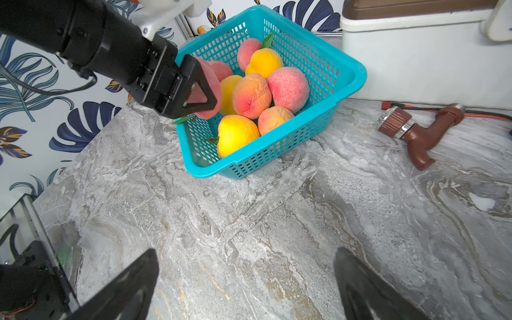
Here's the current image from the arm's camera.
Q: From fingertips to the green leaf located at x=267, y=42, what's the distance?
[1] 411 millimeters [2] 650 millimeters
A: [1]
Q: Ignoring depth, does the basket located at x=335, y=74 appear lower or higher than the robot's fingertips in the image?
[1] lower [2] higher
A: [2]
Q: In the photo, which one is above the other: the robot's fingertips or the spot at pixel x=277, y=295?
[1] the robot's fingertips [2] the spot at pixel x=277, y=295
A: [1]
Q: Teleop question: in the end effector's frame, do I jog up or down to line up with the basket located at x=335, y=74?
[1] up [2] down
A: [1]
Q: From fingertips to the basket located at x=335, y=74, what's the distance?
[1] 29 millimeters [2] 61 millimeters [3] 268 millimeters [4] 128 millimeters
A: [3]
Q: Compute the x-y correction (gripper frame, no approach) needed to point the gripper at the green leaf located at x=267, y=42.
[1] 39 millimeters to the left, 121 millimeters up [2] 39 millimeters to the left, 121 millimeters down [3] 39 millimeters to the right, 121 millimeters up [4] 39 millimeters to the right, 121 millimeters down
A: [3]
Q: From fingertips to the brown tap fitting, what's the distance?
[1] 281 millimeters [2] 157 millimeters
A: [1]
